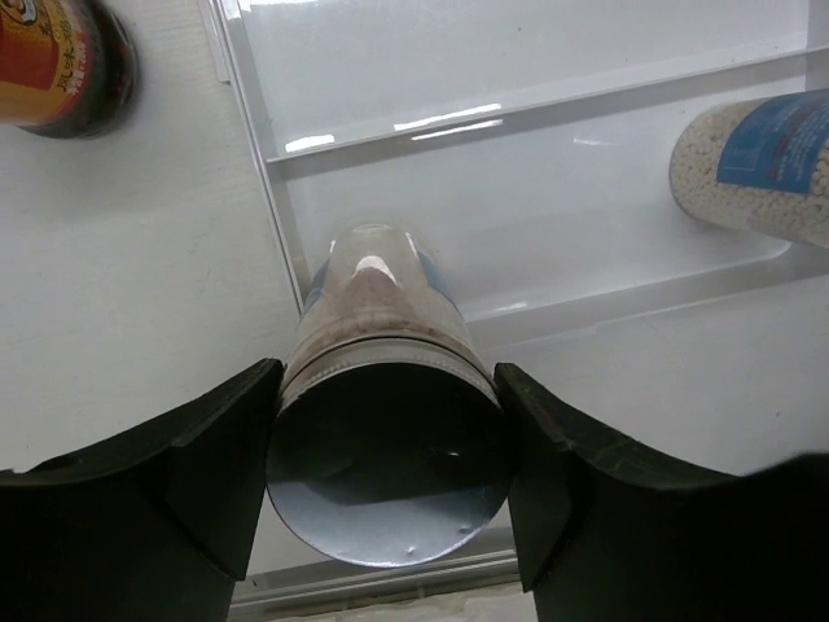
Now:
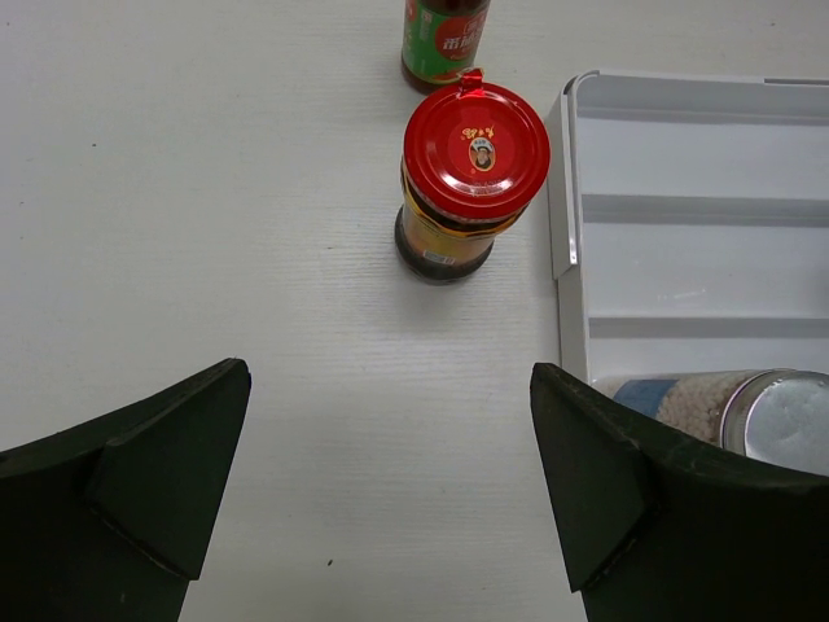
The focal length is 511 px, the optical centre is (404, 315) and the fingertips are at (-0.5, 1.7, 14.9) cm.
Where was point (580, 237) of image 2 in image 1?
[226, 14]
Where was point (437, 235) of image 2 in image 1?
out of view
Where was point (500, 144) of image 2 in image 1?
out of view
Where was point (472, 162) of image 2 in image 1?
out of view
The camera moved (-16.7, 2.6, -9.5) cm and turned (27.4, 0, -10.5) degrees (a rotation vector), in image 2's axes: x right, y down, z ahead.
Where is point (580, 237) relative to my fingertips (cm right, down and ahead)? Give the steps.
In image 1: (226, 14)
Lens distortion: small
With the camera's turn undone = (226, 14) rotated by (-27.4, 0, 10.5) degrees = (281, 264)
Disparity in x = 281 − 580 = -299 px
Pixels from centre = 281 − 404 = -123 px
Depth = (focal length × move right − pixels from centre × move ahead) / disparity = (511 × (-16.7) − (-123) × (-9.5)) / (-299) = (-8533.7 − 1168.5) / (-299) = -9702.2 / (-299) = 32.4 cm
Right of the camera ≈ 11.3 cm
Down from the camera ≈ -5.0 cm
Offset = (right, down, depth) − fingertips = (11.3, -5.0, 32.4) − (-0.5, 1.7, 14.9) = (11.8, -6.7, 17.5) cm
Between the fingers? no
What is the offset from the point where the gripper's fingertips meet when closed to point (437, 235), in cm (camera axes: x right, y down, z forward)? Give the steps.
In image 1: out of view, so can't triangulate
Estimated depth ≈ 25.7 cm
Right of the camera = (x − centre x) × depth / focal length = (437 − 404) × 25.7 / 511 = 1.7 cm
Down from the camera = (y − centre y) × depth / focal length = (235 − 315) × 25.7 / 511 = -4.0 cm
Offset = (right, down, depth) − fingertips = (1.7, -4.0, 25.7) − (-0.5, 1.7, 14.9) = (2.2, -5.7, 10.8) cm
Between the fingers? no
